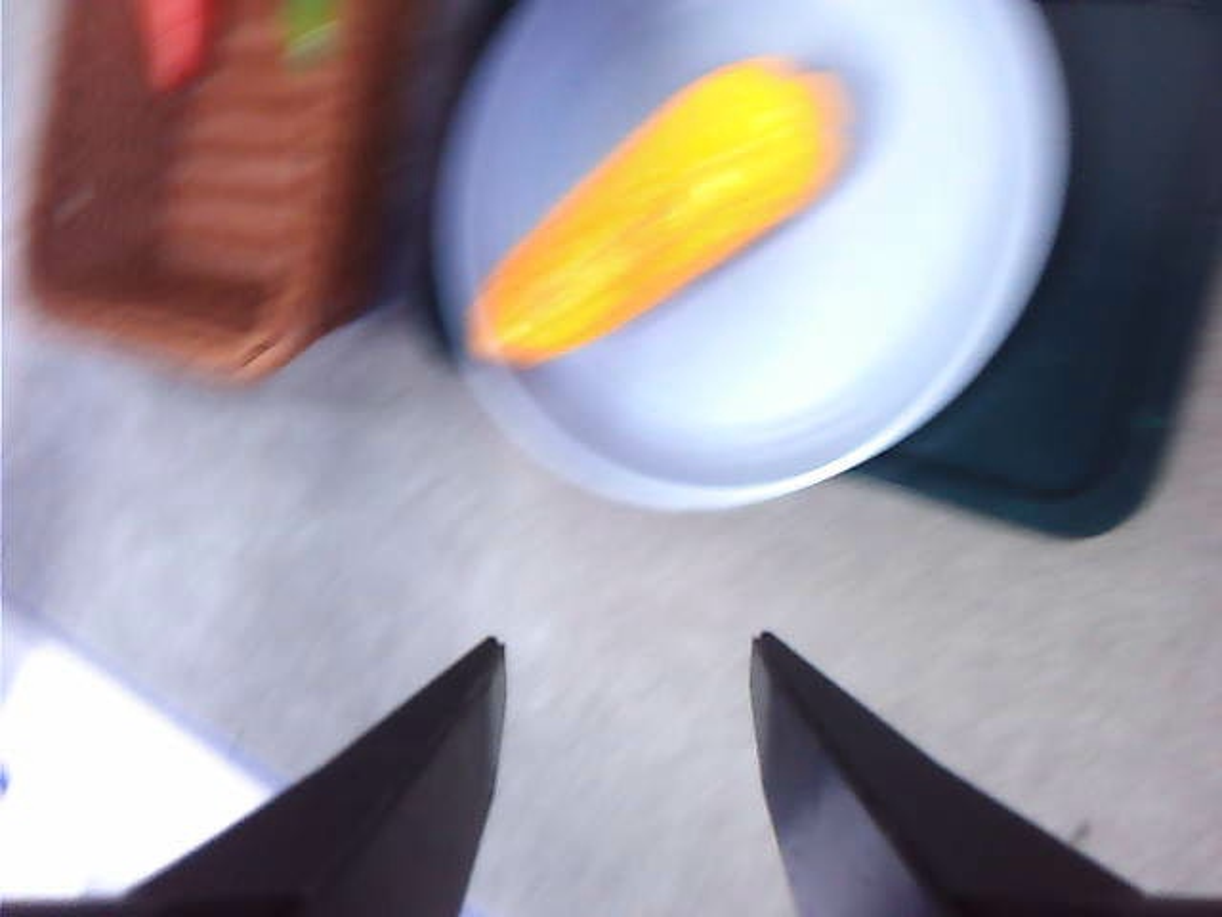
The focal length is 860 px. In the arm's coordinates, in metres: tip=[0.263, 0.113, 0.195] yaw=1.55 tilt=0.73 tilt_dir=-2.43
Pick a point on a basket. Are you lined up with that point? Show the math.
Basket: pixel (212, 190)
Where the gripper would land if lowered vertically: (904, 624)
Offset right in the picture ≈ -0.314 m
Offset up in the picture ≈ 0.198 m
Picture right, in the arm's axes = (cos(yaw), sin(yaw)) = (cos(1.55), sin(1.55)) = (0.021, 1.000)
Picture up, in the arm's axes = (-sin(yaw), cos(yaw)) = (-1.000, 0.021)
Move = offset right * picture right + offset up * picture up = -0.314 * (0.021, 1.000) + 0.198 * (-1.000, 0.021) = (-0.205, -0.310) m
Goal = tip + move = (0.263, 0.113) + (-0.205, -0.310) = (0.058, -0.197) m
Distance to move = sqrt((-0.205)^2 + (-0.310)^2) = 0.372 m
Lined up (within 0.02 m)? 0.372 >= 0.02, so no
